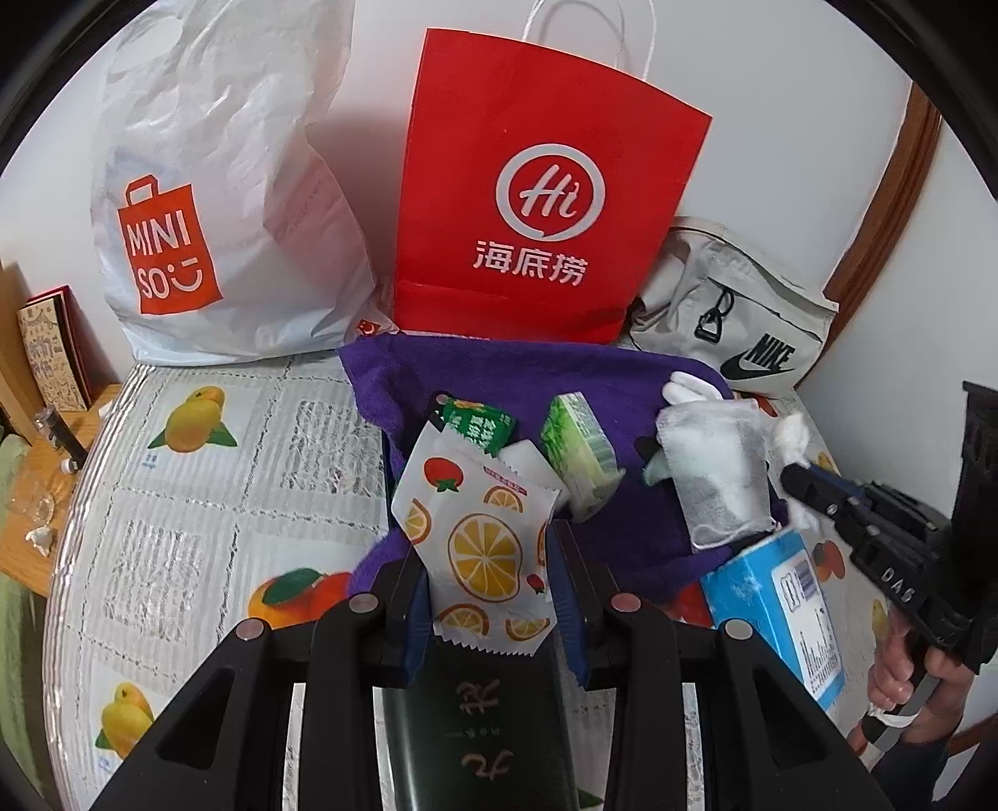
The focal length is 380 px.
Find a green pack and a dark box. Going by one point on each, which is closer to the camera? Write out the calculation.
Green pack: at (576, 449), depth ≈ 23.8 cm
Dark box: at (479, 716), depth ≈ 12.6 cm
Comparison: 12.6 < 23.8
Closer: dark box
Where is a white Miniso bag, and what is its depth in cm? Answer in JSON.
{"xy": [213, 205], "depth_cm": 14.6}
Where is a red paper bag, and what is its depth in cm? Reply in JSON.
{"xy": [537, 205], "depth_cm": 25.9}
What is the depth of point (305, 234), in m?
0.210
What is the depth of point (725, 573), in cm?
22.4
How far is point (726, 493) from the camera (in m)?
0.244
